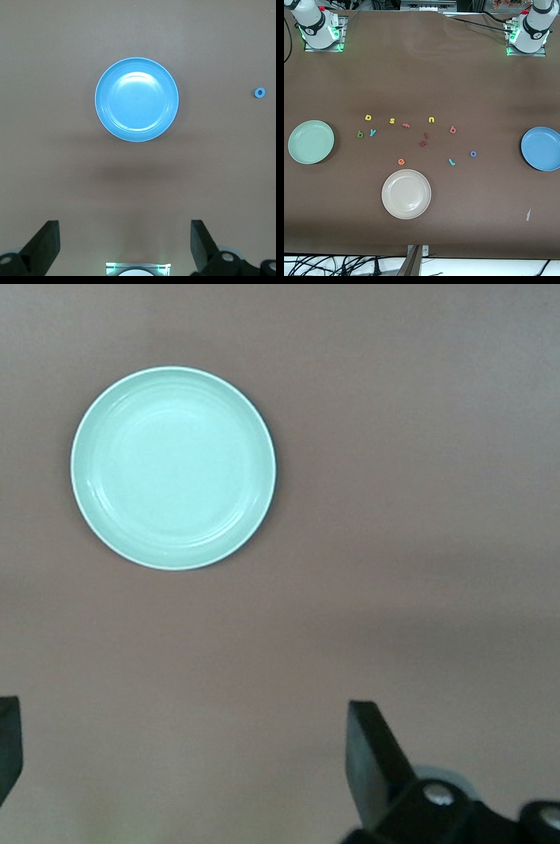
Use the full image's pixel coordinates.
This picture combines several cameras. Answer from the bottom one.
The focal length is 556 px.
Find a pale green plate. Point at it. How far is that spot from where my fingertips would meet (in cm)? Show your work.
Where the fingertips would meet: at (188, 713), depth ≈ 16.4 cm
Pale green plate: at (174, 467), depth ≈ 55.7 cm
Forward = object depth − fingertip depth = 55.7 − 16.4 = 39.3 cm
Right of the fingertips ≈ -4.1 cm
Down from the fingertips ≈ -10.3 cm
Straight-line distance = √(forward² + right² + down²) = √(39.3² + (-4.1)² + (-10.3)²) = 40.8 cm
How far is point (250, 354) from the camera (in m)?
0.539
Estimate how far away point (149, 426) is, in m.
0.549
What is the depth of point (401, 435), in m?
0.550
